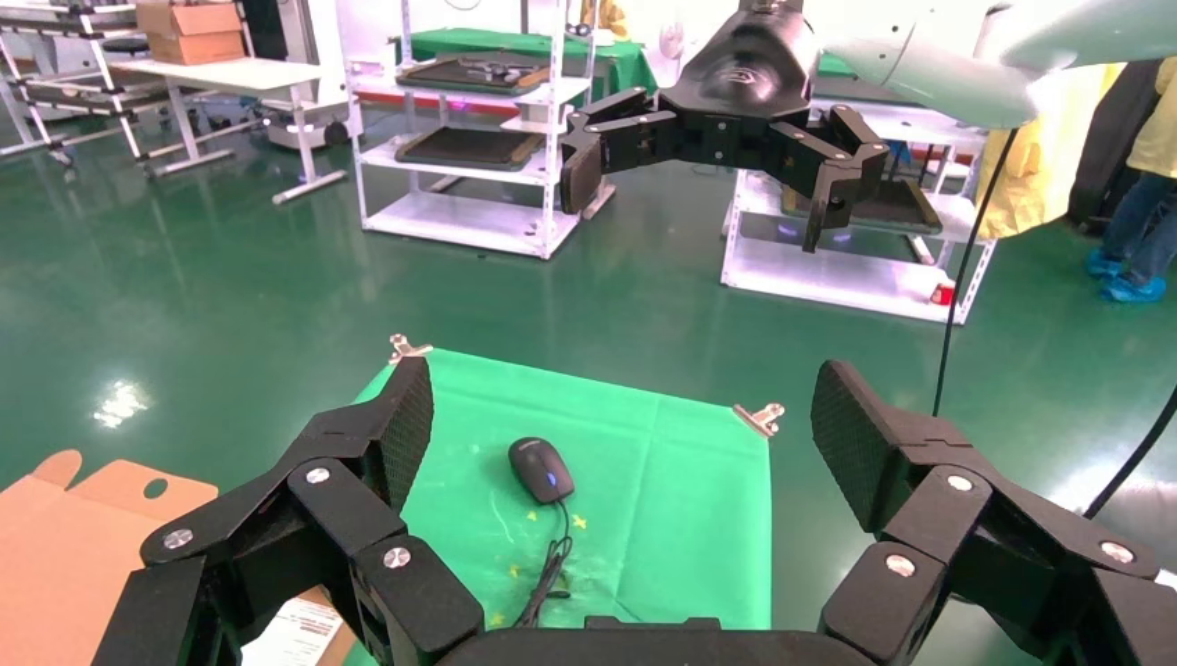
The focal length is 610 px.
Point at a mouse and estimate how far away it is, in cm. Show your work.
Location: (542, 471)
Edges: (522, 438), (558, 500)
Apparent size = √((558 − 522)² + (500 − 438)²) = 72 px
Physical size ≈ 8.9 cm
Distance = focal length × physical size / apparent size = 610 × 8.9 / 72 = 75.4 cm
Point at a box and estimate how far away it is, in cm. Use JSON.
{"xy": [193, 31], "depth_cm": 315.6}
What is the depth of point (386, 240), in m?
2.880
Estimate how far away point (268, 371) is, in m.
2.028
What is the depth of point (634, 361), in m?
2.170
